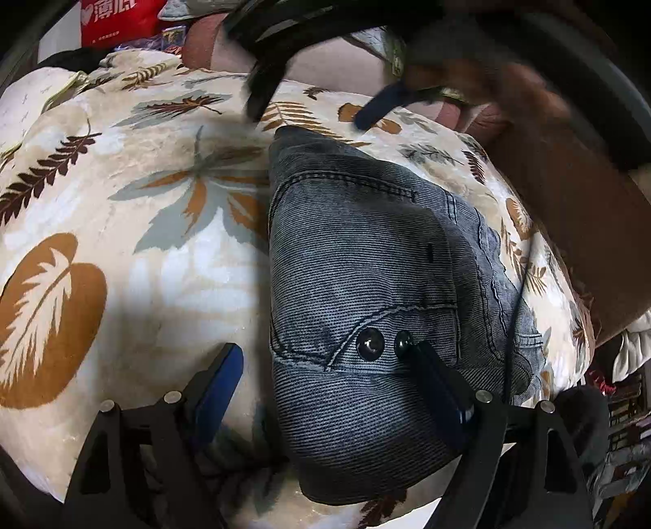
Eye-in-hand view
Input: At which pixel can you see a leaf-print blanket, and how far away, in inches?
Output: (121, 183), 5.6 inches
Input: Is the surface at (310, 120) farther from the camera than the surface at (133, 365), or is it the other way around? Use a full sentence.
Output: Of the surface at (310, 120) and the surface at (133, 365), the camera is farther from the surface at (310, 120).
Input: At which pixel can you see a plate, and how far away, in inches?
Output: This image doesn't seem to have a plate in it.
